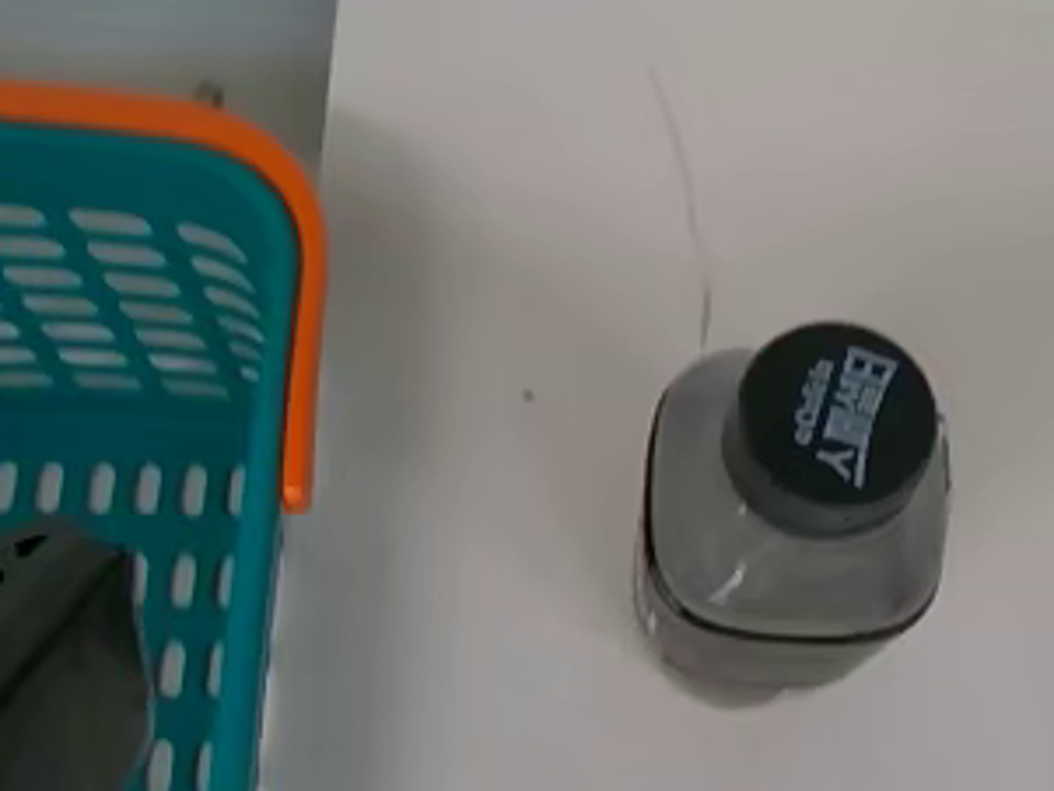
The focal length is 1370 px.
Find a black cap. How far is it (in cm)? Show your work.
Position in the image: (828, 432)
Endpoints: (781, 527), (878, 333)
Apparent size = sqrt((878 - 781)^2 + (527 - 333)^2) = 217 px
Actual size ≈ 4.2 cm
Depth = focal length * actual size / apparent size = 1370 * 4.2 / 217 = 26.5 cm
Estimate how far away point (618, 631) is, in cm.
40.6
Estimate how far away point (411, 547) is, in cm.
40.7
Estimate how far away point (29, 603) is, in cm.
10.1
